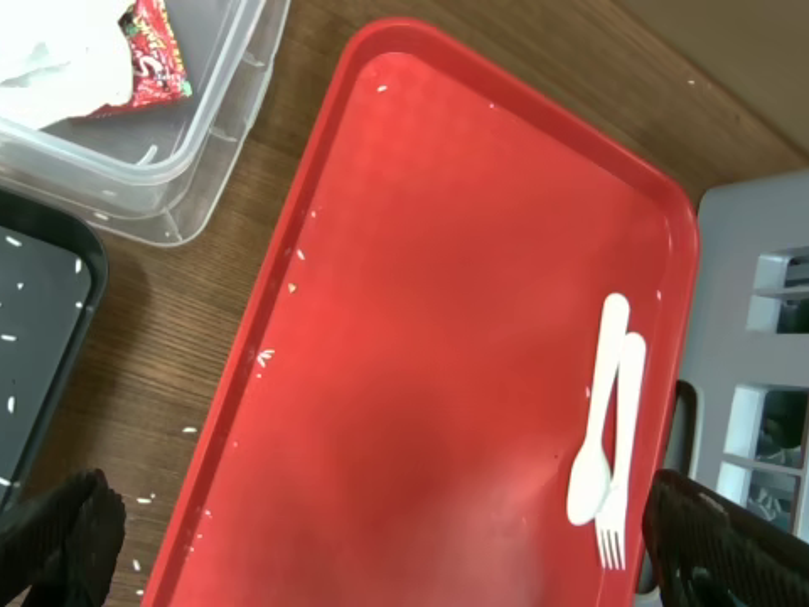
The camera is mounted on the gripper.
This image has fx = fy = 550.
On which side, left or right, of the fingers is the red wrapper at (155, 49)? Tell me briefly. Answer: That's left.
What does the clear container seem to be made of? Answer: It seems to be made of clear plastic.
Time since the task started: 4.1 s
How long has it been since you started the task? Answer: 4.1 seconds.
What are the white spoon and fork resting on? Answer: On the red tray.
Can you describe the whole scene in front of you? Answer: A red tray holding a white spoon and fork sits on a brown wood-grain surface, with small white bits scattered around. To the left are a clear container with a red wrapper and something white and crumpled in it, and a black tray. A grey crate-like object with openings is on the right.
